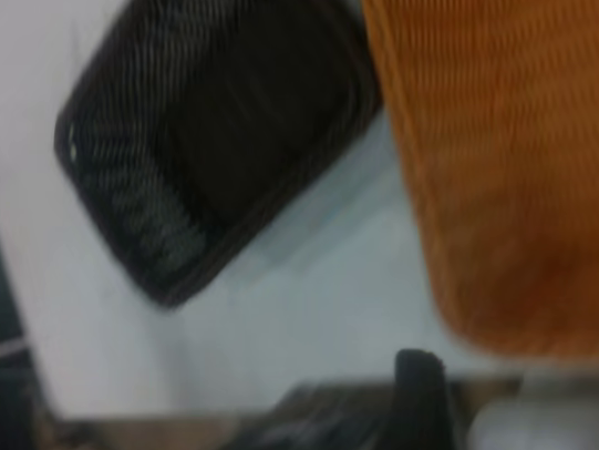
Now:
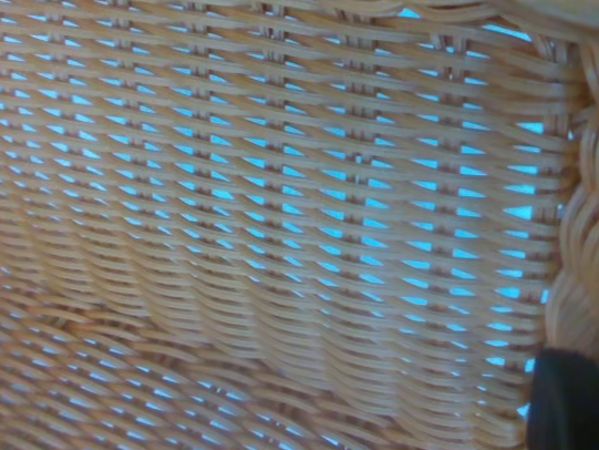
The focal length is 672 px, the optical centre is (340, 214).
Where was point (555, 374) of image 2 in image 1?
on the gripper
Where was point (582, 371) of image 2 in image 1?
on the gripper
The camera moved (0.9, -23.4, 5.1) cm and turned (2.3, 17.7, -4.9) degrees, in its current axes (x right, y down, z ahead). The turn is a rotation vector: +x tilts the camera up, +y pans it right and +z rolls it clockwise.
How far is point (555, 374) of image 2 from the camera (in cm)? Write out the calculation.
Same point in image 1: it moves with the camera, so can't triangulate
Depth by eye ≈ 11.2 cm
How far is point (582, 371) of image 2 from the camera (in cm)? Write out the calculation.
Same point in image 1: it moves with the camera, so can't triangulate
Depth by eye ≈ 11.1 cm
